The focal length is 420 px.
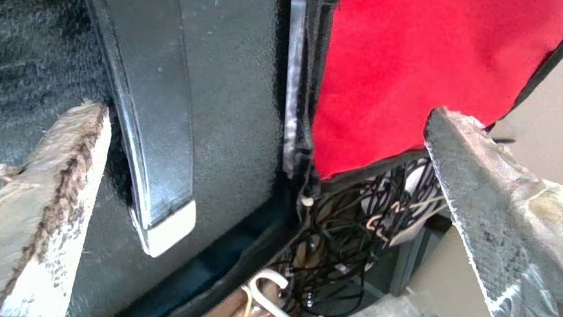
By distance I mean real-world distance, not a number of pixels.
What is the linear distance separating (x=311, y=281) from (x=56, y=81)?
694 millimetres

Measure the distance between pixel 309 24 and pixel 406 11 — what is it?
2.49 inches

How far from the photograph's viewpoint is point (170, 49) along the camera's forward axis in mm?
148

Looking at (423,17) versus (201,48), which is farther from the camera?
(423,17)

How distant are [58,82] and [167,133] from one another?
4.9 centimetres

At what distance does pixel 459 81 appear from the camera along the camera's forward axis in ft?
0.916

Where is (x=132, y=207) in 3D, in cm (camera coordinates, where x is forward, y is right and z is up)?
(17.9, -6.6, -2.2)

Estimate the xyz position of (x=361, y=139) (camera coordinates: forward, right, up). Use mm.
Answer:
(283, 52, 13)

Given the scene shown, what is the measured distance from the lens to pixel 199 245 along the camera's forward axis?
242mm

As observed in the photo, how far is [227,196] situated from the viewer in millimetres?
239

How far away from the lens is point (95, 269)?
0.604ft

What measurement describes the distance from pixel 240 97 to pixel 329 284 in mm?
630

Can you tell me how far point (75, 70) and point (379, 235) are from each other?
727 millimetres

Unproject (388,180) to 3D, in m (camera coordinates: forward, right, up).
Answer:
(0.712, 0.173, -0.037)

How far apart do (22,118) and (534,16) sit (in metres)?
0.271

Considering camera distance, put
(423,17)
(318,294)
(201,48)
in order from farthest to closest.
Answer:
(318,294) > (423,17) > (201,48)

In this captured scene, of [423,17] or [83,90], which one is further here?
[423,17]

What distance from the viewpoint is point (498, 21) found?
0.823 ft

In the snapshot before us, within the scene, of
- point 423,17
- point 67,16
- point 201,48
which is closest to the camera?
point 67,16

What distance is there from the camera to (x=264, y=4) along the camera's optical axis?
185 millimetres

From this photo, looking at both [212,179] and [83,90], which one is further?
[212,179]

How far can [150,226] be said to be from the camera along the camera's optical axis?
18.6 centimetres

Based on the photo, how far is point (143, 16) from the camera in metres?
0.132
